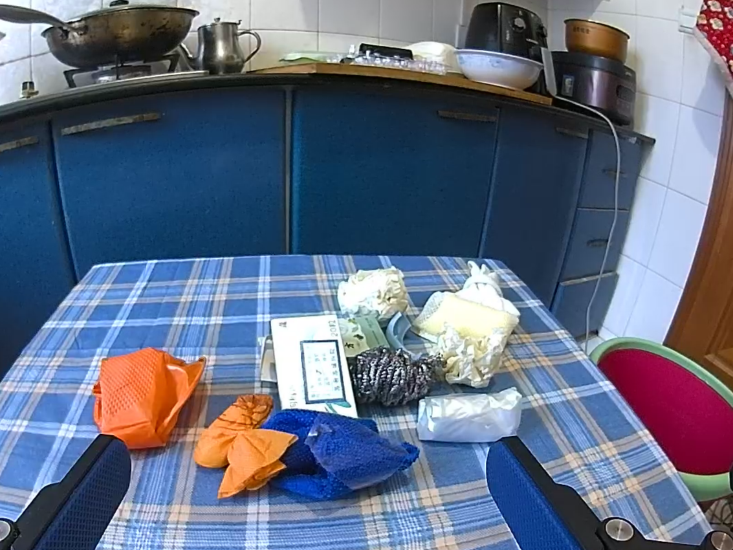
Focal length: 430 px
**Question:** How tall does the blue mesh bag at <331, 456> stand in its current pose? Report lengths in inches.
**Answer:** roughly 1.5in

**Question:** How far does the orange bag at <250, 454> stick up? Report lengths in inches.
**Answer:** roughly 1.3in

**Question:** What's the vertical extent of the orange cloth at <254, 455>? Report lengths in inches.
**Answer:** roughly 1.4in

